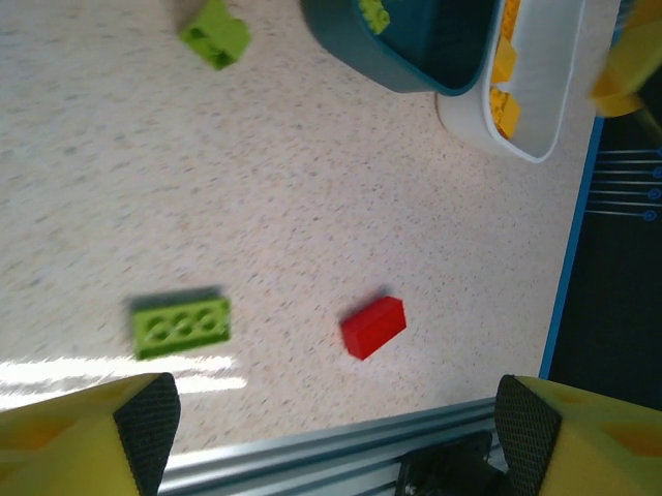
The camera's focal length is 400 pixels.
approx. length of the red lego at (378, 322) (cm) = 6.6
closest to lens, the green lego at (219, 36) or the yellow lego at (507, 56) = green lego
